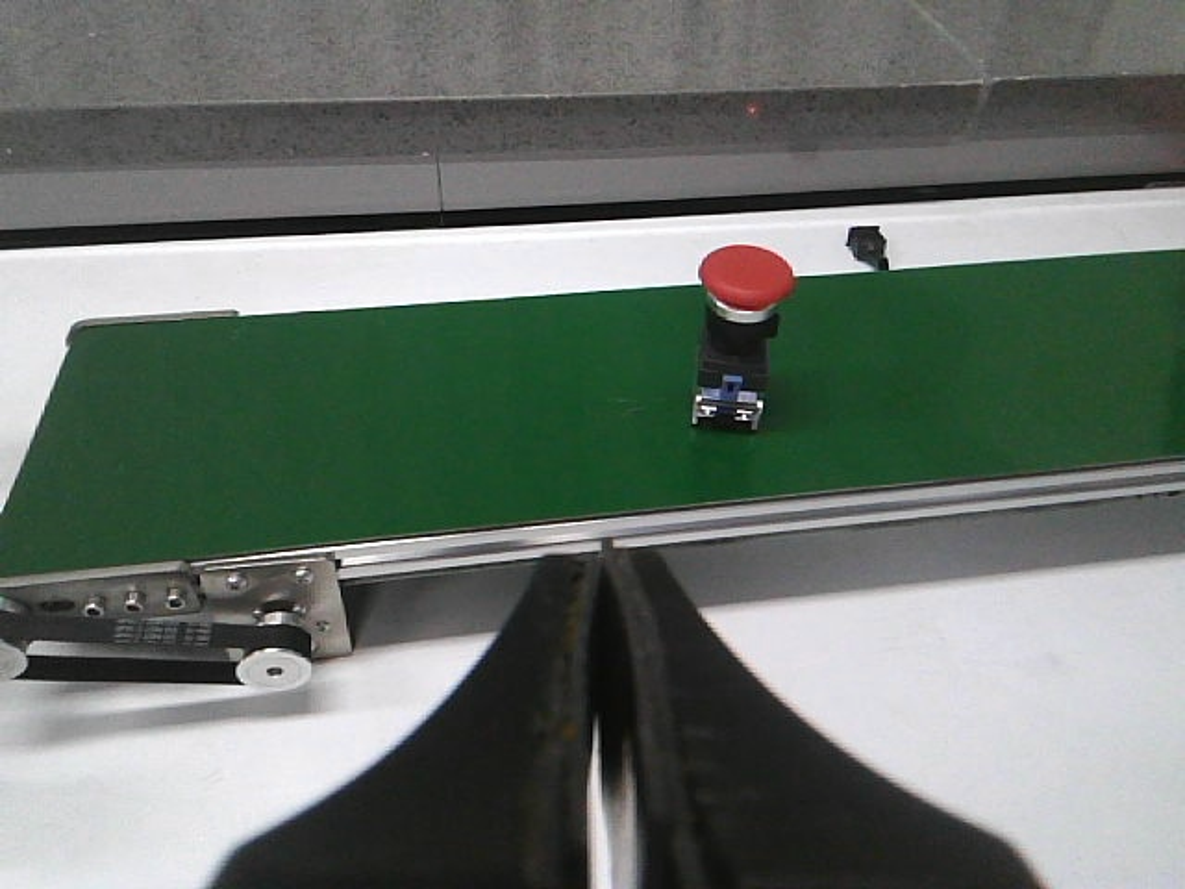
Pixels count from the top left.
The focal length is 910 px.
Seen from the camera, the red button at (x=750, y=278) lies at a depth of 35.3 centimetres.
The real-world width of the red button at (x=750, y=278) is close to 3.7 centimetres.
